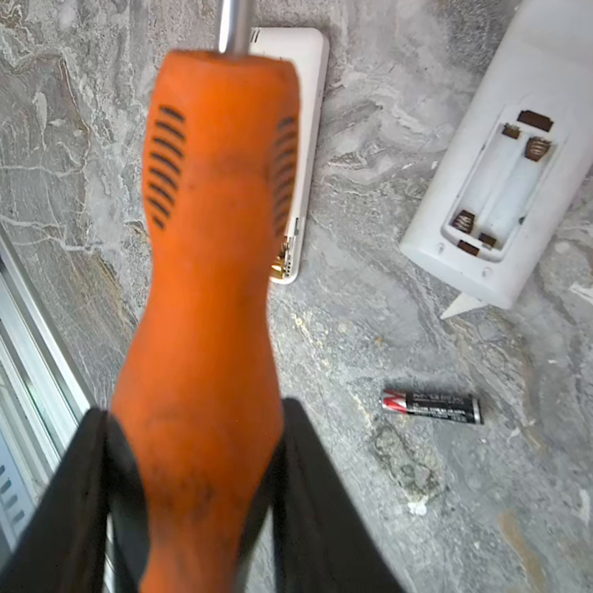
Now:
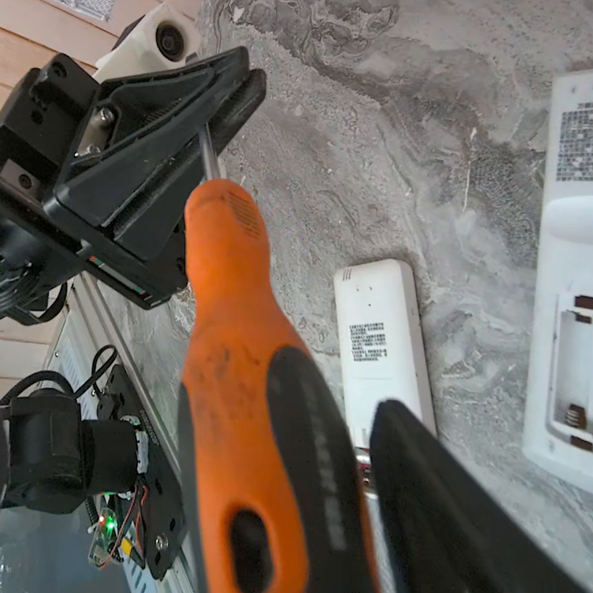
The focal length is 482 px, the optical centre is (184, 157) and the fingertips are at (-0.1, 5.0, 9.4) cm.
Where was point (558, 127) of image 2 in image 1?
out of view
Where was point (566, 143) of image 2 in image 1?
out of view
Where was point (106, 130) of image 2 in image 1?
out of view
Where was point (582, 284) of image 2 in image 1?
[535, 99]
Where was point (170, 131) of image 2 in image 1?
out of view
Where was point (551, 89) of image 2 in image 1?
out of view
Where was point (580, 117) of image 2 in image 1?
out of view
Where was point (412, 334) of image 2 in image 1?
[314, 117]
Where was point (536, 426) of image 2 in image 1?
[429, 228]
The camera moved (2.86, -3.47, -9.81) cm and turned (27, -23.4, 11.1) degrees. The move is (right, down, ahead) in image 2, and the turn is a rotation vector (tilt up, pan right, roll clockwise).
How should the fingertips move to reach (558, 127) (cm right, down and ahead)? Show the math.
Same point in image 1: out of view, so can't triangulate
Depth by eye ≈ 24.6 cm
Right of the camera ≈ 19.2 cm
Down from the camera ≈ -1.4 cm
From the fingertips = (right, down, depth) − fingertips = (19.2, -1.4, 24.6) − (-0.1, 5.0, 9.4) = (19.3, -6.4, 15.2) cm
Between the fingers? no
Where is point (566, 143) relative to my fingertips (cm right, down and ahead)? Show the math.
Same point in image 1: out of view, so can't triangulate
Depth by eye ≈ 24.1 cm
Right of the camera ≈ 19.3 cm
Down from the camera ≈ -0.6 cm
From the fingertips = (right, down, depth) − fingertips = (19.3, -0.6, 24.1) − (-0.1, 5.0, 9.4) = (19.4, -5.6, 14.7) cm
Between the fingers? no
